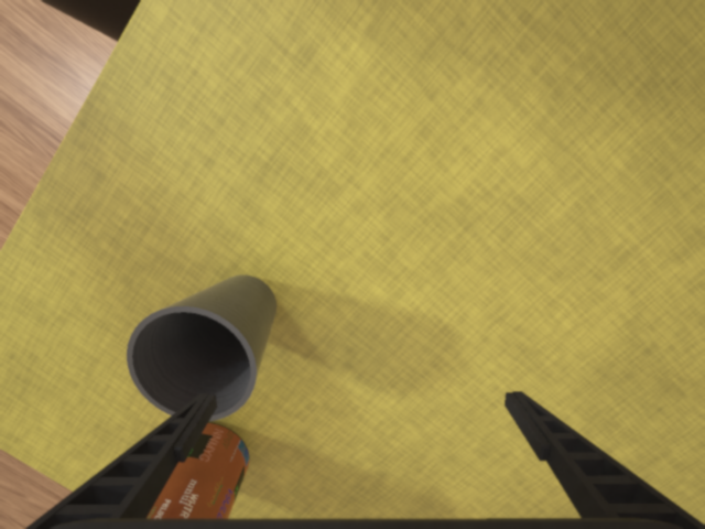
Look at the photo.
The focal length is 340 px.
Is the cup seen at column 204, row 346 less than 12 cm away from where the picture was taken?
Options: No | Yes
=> No
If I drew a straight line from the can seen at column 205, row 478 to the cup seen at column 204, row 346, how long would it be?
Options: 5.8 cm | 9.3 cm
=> 9.3 cm
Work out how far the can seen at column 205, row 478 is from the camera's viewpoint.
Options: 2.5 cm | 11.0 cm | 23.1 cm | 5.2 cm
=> 23.1 cm
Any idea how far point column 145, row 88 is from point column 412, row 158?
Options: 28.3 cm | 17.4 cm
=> 17.4 cm
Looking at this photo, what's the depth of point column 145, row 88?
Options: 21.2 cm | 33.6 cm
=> 21.2 cm
